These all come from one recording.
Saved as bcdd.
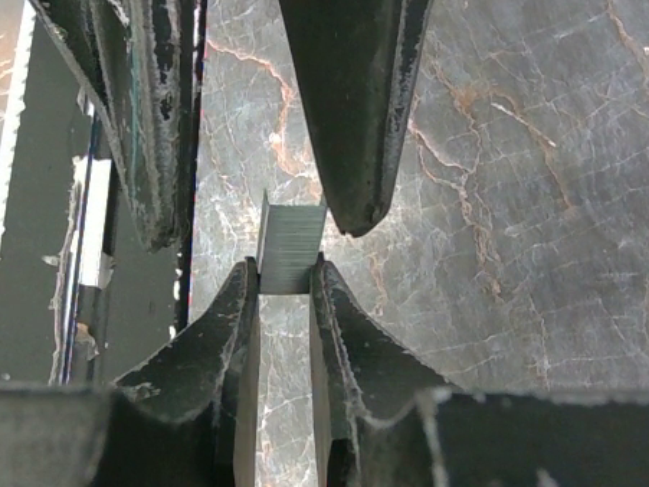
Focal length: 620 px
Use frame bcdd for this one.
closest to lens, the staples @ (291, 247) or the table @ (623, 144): the staples
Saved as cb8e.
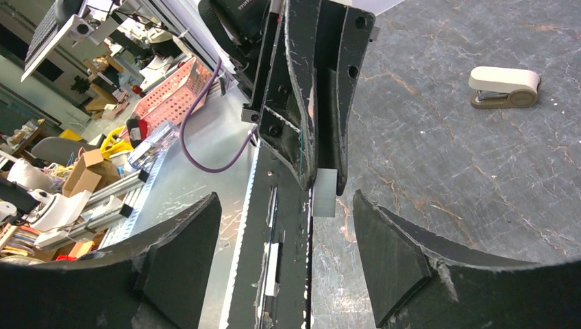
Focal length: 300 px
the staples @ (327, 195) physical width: 0.5 in
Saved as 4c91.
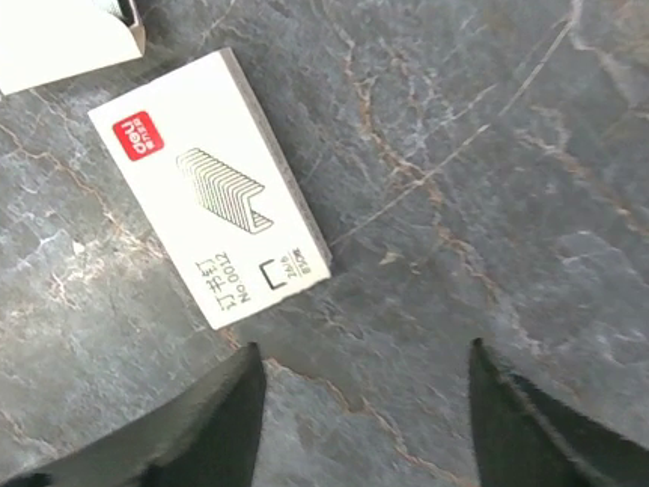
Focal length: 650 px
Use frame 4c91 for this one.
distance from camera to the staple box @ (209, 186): 5.4 in
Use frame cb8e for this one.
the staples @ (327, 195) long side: 1.0 in
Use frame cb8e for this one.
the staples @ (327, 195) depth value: 6.3 in
